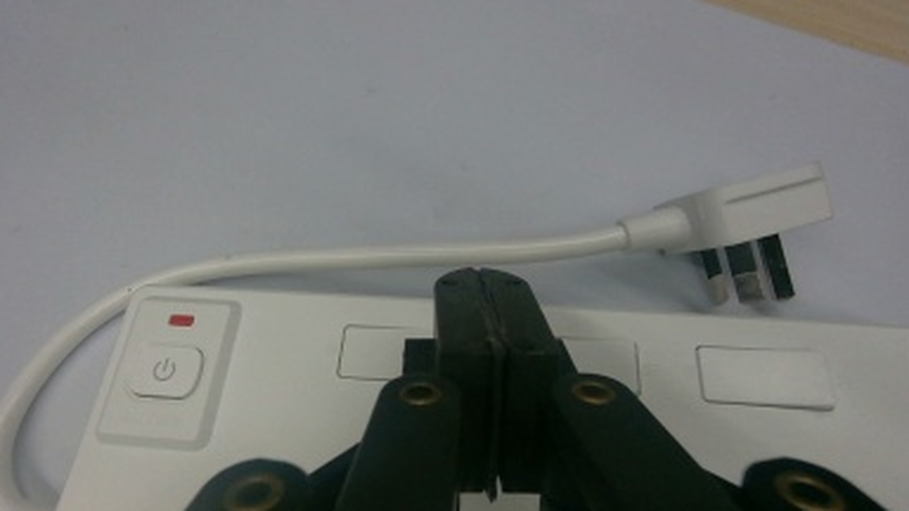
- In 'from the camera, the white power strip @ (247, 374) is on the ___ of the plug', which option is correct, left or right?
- left
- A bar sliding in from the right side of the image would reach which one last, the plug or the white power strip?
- the white power strip
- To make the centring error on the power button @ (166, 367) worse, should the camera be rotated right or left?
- right
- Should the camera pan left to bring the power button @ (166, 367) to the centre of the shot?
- yes
